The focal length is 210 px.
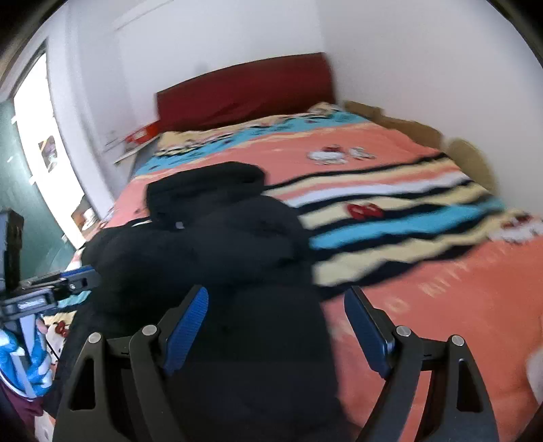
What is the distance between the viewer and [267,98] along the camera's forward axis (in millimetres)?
1390

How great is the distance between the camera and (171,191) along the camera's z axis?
55.5 centimetres

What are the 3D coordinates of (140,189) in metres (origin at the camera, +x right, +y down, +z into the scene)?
(-0.689, -0.214, 0.888)

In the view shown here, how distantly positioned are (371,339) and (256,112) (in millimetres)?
1698

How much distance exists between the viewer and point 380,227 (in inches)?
14.77

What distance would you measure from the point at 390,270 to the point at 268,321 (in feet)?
0.636

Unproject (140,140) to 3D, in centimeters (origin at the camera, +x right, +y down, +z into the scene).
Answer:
(-108.9, -72.6, 130.4)

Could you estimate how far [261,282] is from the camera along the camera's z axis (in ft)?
0.920

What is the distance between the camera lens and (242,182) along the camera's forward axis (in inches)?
23.07

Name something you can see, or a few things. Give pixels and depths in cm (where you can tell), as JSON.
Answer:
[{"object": "doorway", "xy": [44, 163]}, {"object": "jacket", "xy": [210, 245], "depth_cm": 27.9}]

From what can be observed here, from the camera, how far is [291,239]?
1.034ft

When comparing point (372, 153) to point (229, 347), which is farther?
point (372, 153)

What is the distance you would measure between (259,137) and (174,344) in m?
1.188

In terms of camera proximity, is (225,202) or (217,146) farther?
(217,146)

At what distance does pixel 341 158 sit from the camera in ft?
2.318

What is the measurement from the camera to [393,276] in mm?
271

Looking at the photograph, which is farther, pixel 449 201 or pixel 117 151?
pixel 117 151

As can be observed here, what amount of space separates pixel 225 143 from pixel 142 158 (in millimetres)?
777
